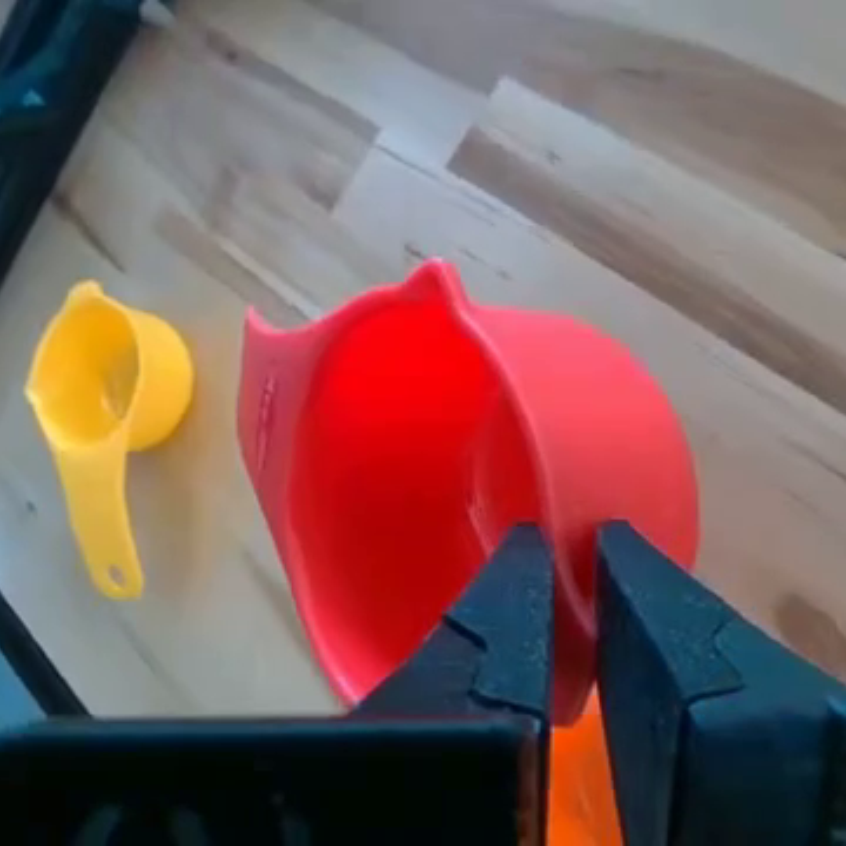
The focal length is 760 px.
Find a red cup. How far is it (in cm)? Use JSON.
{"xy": [450, 419], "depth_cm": 16.0}
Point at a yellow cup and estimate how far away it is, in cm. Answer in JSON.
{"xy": [111, 365], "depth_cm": 36.3}
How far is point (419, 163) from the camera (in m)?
0.330
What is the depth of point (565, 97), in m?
0.304
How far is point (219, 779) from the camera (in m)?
0.035
